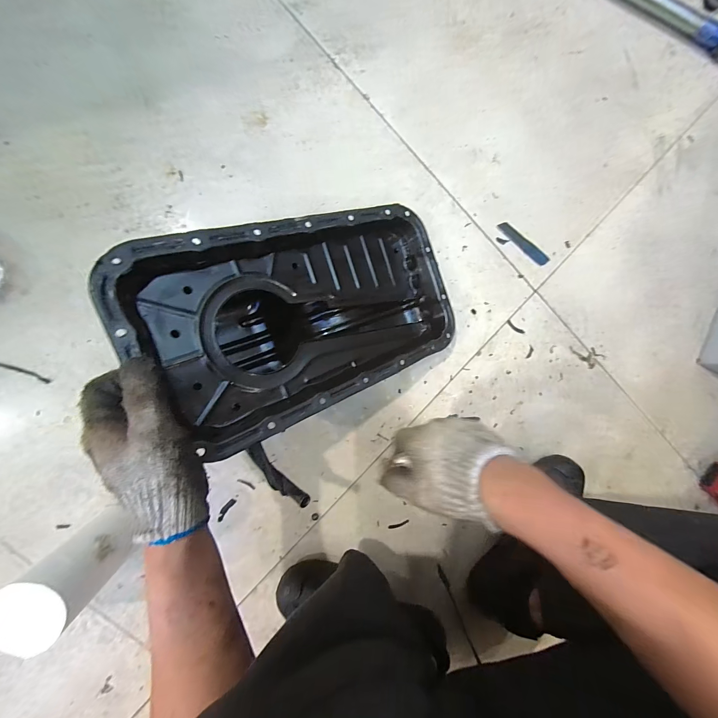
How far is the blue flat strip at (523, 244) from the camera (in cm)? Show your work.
Edges: (499, 223), (546, 264)
Real size ≈ 9.9 cm
Size in the image = √((546 − 499)² + (264 − 223)²) = 62 px
Focal length ≈ 310 px
Distance from the camera = focal length × real size / size in the image = 310 × 9.9 / 62 = 49.5 cm
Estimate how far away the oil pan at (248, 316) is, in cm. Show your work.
Edges: (119, 360), (420, 220)
Real size ≈ 42.9 cm
Size in the image = √((420 − 119)² + (360 − 220)²) = 332 px
Distance from the camera = focal length × real size / size in the image = 310 × 42.9 / 332 = 40.1 cm
